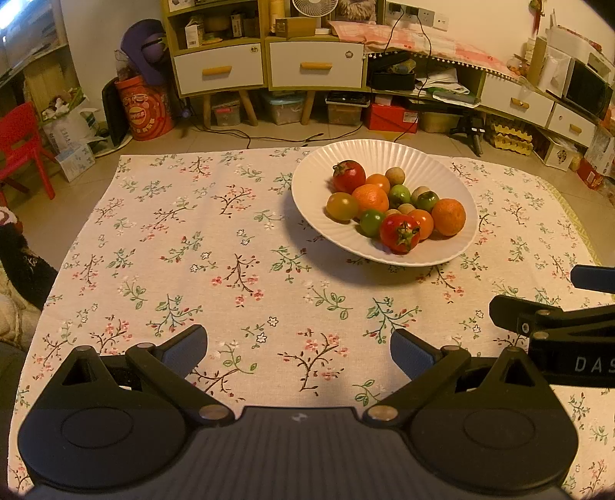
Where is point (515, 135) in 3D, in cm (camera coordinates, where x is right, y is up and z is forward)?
(108.9, 64.6, 102.6)

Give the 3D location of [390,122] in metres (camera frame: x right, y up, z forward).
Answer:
(0.395, 0.608, 1.085)

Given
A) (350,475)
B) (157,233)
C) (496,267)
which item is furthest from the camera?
(157,233)

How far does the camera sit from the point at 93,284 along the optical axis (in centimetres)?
27.0

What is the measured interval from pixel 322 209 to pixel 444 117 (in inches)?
45.99

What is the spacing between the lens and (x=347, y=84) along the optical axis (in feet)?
3.174

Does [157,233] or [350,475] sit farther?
[157,233]

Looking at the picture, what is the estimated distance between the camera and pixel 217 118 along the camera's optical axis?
44.57 inches

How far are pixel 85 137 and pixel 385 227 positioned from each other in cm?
157.9

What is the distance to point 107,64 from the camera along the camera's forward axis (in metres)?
0.996

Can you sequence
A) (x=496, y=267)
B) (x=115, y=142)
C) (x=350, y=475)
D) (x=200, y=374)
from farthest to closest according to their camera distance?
(x=115, y=142) > (x=496, y=267) > (x=200, y=374) > (x=350, y=475)

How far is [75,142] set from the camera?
3.391 feet

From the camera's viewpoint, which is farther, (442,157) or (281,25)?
(281,25)

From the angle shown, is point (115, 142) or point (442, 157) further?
point (115, 142)

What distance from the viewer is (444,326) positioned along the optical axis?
0.762 ft

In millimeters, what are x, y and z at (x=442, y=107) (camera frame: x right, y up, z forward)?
(638, 690, 1017)

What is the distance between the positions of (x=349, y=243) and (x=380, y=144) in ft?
0.604

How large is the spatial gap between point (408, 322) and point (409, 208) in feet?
0.399

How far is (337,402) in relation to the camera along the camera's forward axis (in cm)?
20.2

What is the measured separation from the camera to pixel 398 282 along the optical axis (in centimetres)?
26.2

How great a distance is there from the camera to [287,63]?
35.59 inches

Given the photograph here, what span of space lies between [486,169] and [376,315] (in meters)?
0.346

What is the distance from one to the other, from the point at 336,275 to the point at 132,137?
1425 millimetres
